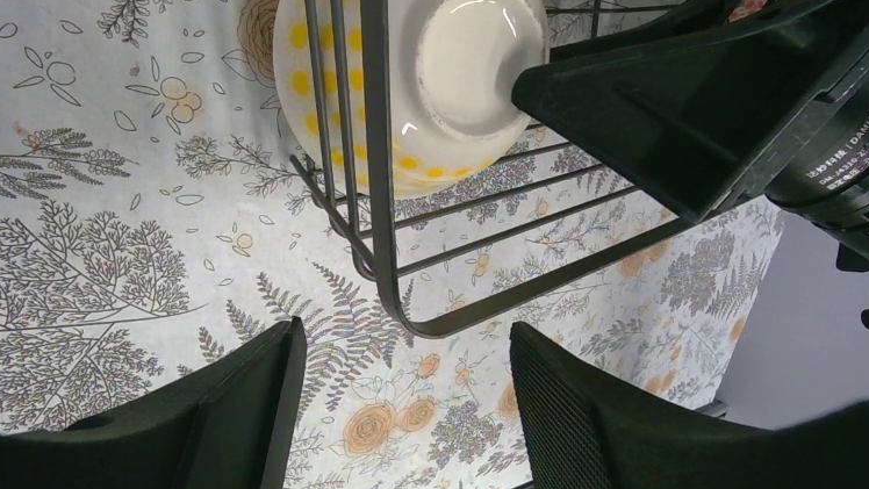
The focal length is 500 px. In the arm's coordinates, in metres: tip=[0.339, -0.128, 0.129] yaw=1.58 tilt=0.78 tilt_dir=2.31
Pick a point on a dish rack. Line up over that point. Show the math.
Dish rack: pixel (376, 263)
Going straight down, the gripper lands at: (259, 226)
Error right in the image ~ -0.004 m
Error up in the image ~ 0.018 m, ignoring height (the point only appears below the landing spot because of the viewpoint)
Image right, in the arm's axes = (cos(yaw), sin(yaw)) = (cos(1.58), sin(1.58)) = (-0.009, 1.000)
Image up, in the arm's axes = (-sin(yaw), cos(yaw)) = (-1.000, -0.009)
Move = error right * image right + error up * image up = -0.004 * (-0.009, 1.000) + 0.018 * (-1.000, -0.009) = (-0.018, -0.004) m
Goal = tip + move = (0.339, -0.128) + (-0.018, -0.004) = (0.321, -0.132) m
Distance to move = sqrt((-0.018)**2 + (-0.004)**2) = 0.018 m
Lined up before the move (within 0.02 m)? 0.018 < 0.02, so yes
